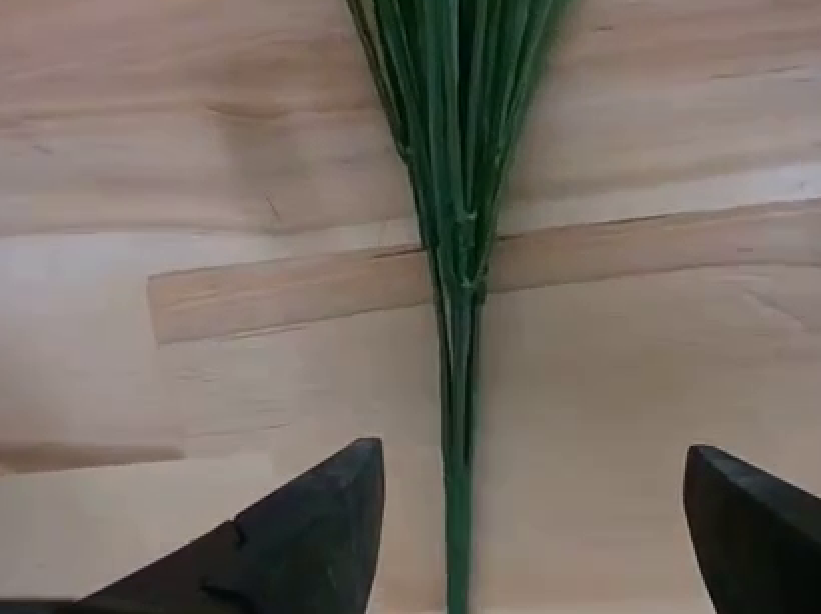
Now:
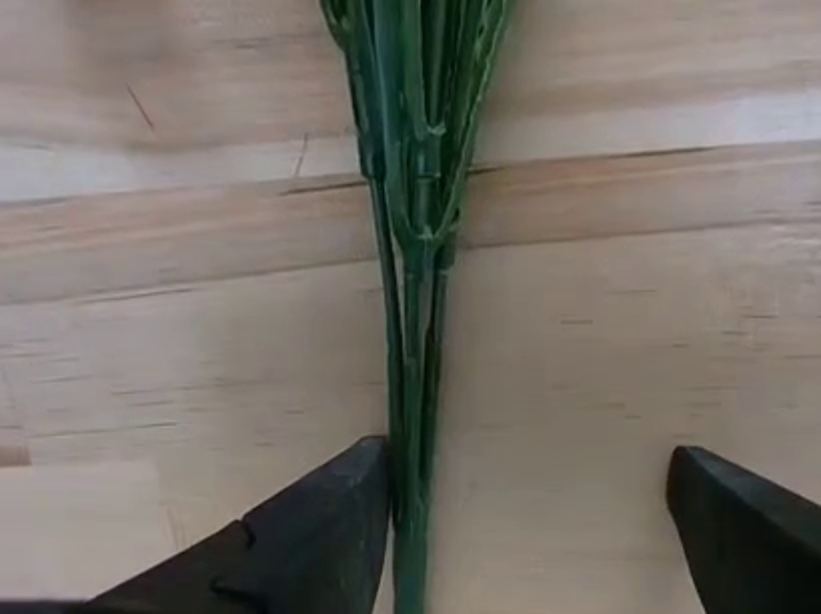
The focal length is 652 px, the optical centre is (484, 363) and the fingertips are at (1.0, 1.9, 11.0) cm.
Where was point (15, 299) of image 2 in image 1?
[180, 338]
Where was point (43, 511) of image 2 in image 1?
[188, 491]
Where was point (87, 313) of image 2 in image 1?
[230, 346]
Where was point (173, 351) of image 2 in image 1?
[290, 371]
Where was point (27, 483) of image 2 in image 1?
[177, 472]
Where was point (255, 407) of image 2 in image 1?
[348, 411]
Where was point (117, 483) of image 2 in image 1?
[242, 470]
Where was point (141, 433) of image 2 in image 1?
[262, 432]
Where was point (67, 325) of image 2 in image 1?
[215, 355]
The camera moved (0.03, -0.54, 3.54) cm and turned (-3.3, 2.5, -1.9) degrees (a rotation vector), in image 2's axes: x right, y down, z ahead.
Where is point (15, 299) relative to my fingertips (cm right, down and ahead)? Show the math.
Same point in image 1: (180, 338)
Lens distortion: small
With the camera's turn undone = (180, 338) rotated by (3.3, -2.5, 1.9) degrees = (145, 288)
Parallax in x = 145 - 15 = 130 px
Pixels from centre = 145 - 484 = -339 px
Depth = (focal length * move right - pixels from centre * move ahead) / parallax = (652 * 0.03 - (-339) * 3.54) / 130 = (19.56 - (-1200.06)) / 130 = 1219.62 / 130 = 9.4 cm
Right of the camera: about -6.9 cm
Down from the camera: about -0.9 cm
Offset = (right, down, depth) - fingertips = (-6.9, -0.9, 9.4) - (1.0, 1.9, 11.0) = (-7.9, -2.8, -1.6) cm
Is that point where the fingertips would close? no
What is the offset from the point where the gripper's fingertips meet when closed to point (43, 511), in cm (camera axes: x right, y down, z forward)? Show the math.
Same point in image 1: (188, 491)
Lens distortion: small
With the camera's turn undone = (188, 491) rotated by (3.3, -2.5, 1.9) degrees = (152, 444)
Parallax in x = 152 - 43 = 109 px
Pixels from centre = 152 - 484 = -332 px
Depth = (focal length * move right - pixels from centre * move ahead) / parallax = (652 * 0.03 - (-332) * 3.54) / 109 = (19.56 - (-1175.28)) / 109 = 1194.84 / 109 = 11.0 cm
Right of the camera: about -7.6 cm
Down from the camera: about 2.5 cm
Offset = (right, down, depth) - fingertips = (-7.6, 2.5, 11.0) - (1.0, 1.9, 11.0) = (-8.6, 0.6, 0.0) cm
Is that point where the fingertips would close? no
